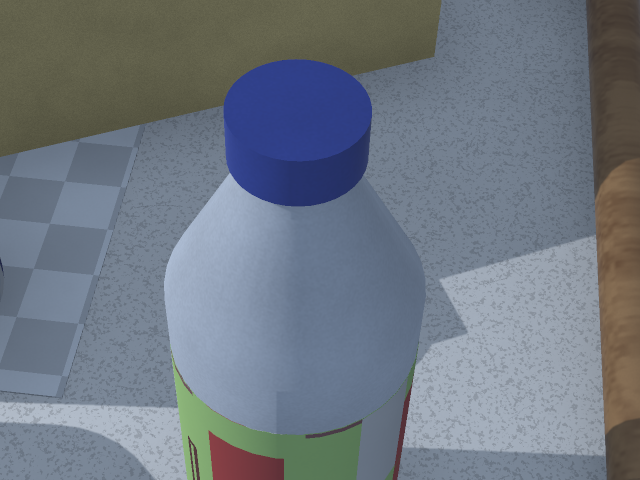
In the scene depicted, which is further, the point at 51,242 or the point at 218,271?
the point at 51,242

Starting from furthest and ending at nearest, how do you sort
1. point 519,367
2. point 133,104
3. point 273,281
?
point 133,104, point 519,367, point 273,281

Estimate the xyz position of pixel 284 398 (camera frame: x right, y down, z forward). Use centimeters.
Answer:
(-0.8, 3.5, 25.3)

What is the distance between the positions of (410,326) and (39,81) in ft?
0.81

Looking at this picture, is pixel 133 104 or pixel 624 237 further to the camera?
pixel 133 104

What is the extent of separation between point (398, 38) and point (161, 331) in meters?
0.18

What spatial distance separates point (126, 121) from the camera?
48.3 centimetres

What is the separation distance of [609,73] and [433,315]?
139mm

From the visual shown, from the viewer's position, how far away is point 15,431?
389 millimetres

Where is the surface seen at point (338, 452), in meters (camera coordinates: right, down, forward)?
(0.004, 0.051, 0.275)

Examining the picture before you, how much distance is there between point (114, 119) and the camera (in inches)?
18.90

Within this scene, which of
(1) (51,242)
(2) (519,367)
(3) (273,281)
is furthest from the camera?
(1) (51,242)

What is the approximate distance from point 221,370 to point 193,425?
0.125 ft

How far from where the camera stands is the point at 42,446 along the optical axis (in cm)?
38.6

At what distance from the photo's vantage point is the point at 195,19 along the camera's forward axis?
0.46 metres

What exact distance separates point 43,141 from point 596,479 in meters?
0.26

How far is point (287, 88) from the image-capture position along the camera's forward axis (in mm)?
233

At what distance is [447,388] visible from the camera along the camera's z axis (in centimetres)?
40.5

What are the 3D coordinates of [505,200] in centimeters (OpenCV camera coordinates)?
(7.6, -1.6, 46.5)

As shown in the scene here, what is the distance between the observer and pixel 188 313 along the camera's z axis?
0.26 metres

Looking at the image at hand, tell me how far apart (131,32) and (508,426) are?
0.21 metres

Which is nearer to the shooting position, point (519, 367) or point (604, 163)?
point (519, 367)

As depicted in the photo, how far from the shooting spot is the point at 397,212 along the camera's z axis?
1.507 feet
